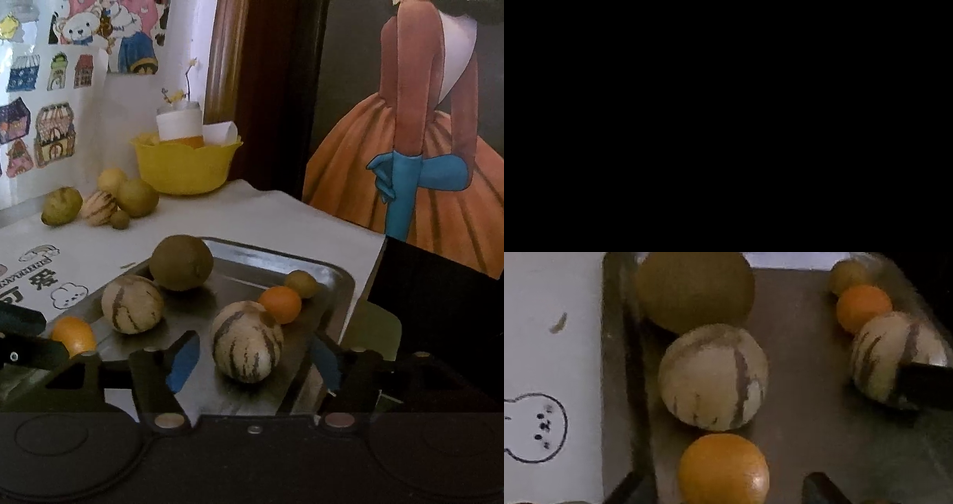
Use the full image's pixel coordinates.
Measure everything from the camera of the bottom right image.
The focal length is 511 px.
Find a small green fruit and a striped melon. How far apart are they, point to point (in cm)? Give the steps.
Small green fruit: at (849, 276), depth ≈ 31.3 cm
Striped melon: at (713, 377), depth ≈ 20.4 cm
Difference across the image ≈ 10.2 cm
Depth difference = 31.3 - 20.4 = 10.9 cm
Total distance = √(difference across the image² + depth difference²) = √(10.2² + 10.9²) = 14.9 cm
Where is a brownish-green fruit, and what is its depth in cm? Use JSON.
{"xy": [694, 286], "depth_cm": 25.2}
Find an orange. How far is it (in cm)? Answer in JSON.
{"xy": [723, 480], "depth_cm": 17.0}
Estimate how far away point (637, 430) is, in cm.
20.6
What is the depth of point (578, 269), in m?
0.308
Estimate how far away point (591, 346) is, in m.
0.254
